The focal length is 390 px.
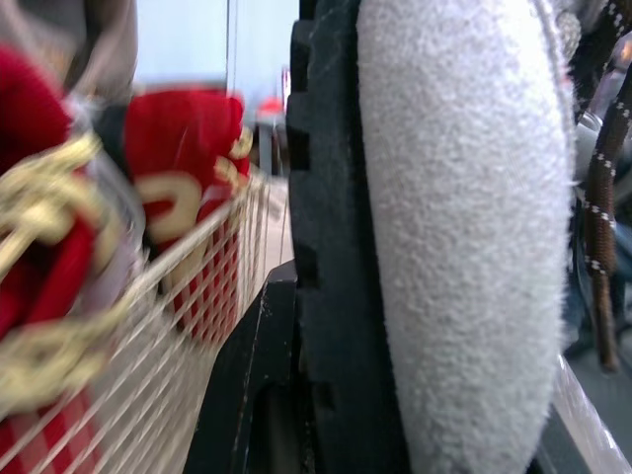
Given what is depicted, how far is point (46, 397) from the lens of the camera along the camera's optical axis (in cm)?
9.4

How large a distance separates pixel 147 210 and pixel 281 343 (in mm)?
165

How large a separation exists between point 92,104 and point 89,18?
1.94 inches

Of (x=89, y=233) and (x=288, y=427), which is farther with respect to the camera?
(x=89, y=233)

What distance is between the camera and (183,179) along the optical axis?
0.651 ft

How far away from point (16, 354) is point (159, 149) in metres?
0.130

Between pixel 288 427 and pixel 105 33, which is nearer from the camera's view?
pixel 288 427

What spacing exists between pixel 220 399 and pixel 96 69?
7.92 inches

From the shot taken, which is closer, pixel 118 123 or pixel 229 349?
pixel 229 349

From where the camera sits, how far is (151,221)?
20.6 centimetres

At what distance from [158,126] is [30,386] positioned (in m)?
0.138

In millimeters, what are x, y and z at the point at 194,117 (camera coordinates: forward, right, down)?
(195, -65, -58)

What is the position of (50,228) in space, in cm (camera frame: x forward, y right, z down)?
(9.0, -6.4, -0.1)

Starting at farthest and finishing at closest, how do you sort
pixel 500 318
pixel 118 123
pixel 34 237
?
pixel 118 123 → pixel 34 237 → pixel 500 318

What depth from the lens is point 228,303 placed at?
27.5cm

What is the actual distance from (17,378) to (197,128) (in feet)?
0.455

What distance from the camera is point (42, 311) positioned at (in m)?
0.092

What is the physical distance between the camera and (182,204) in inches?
7.98

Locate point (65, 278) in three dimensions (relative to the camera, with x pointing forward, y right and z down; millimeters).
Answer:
(95, -64, 12)

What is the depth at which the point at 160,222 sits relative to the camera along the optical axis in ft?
0.676

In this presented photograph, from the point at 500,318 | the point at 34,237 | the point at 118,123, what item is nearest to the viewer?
the point at 500,318

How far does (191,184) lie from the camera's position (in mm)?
200

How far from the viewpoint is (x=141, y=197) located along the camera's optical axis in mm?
199
